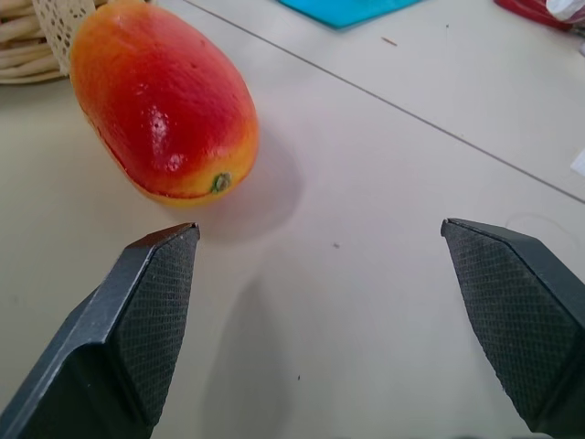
Question: How far from the camera would you say the spot at pixel 486,151 is?
Answer: 21.5 cm

Question: Estimate the camera's range to the spot at pixel 505,176.
Answer: 20.2 cm

Question: Estimate depth: the spot at pixel 553,208.
Answer: 19.1 cm

Question: how far away is the spot at pixel 255,369 from the camera in this shot
Answer: 11.3 cm

Question: the depth at the spot at pixel 101,51?
Answer: 12.7 cm

